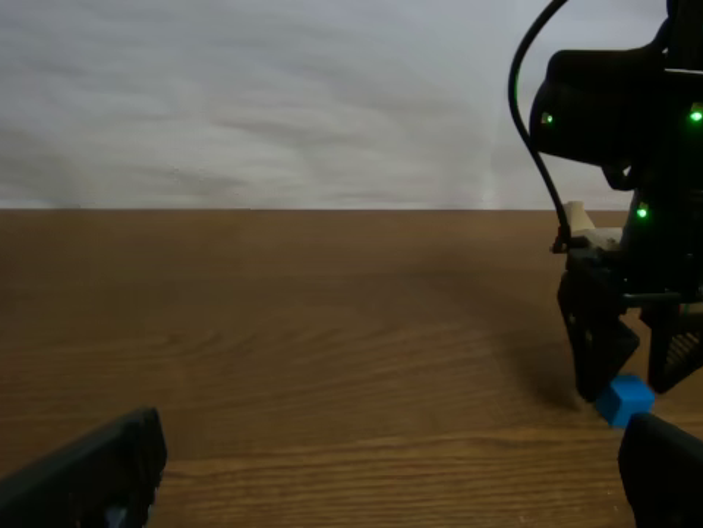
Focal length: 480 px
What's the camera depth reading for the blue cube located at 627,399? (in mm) Roughly 314 millimetres
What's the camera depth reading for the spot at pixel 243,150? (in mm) Roughly 601 millimetres
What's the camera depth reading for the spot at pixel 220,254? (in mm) Roughly 528 millimetres
